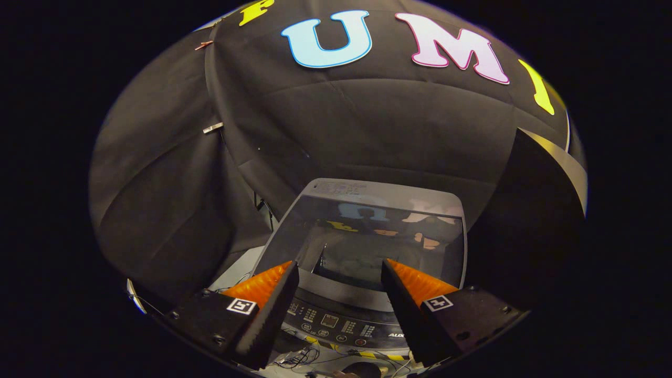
Q: Which one's further back, the surface at (223, 187) or the surface at (380, 307)?
A: The surface at (223, 187)
Q: How far off is the surface at (241, 203) from whoever took this picture?
A: 961 mm
Q: what is distance of the surface at (323, 196) to the camera
A: 359 mm
Q: Can you measure the surface at (323, 196) to the surface at (390, 152)?
A: 344 mm
